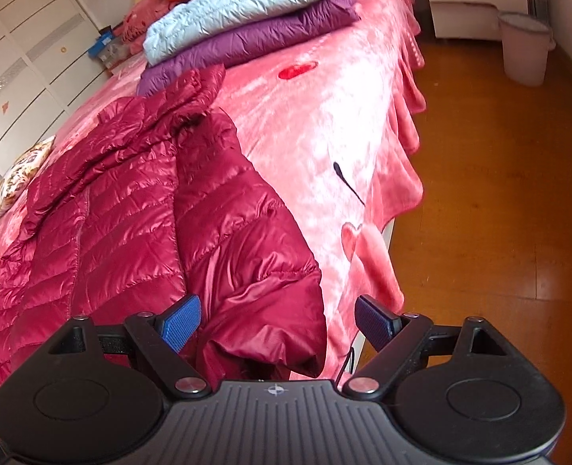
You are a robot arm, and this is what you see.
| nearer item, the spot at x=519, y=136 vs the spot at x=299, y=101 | the spot at x=299, y=101 |
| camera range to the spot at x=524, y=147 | 64.4 centimetres |
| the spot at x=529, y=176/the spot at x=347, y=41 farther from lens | the spot at x=529, y=176 |
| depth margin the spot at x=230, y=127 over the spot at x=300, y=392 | 20.2 centimetres |
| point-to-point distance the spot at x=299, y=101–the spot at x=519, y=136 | 83.7 centimetres |
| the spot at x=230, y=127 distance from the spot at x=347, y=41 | 25.5 centimetres |
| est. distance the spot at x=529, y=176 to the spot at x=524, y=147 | 12.2 centimetres |
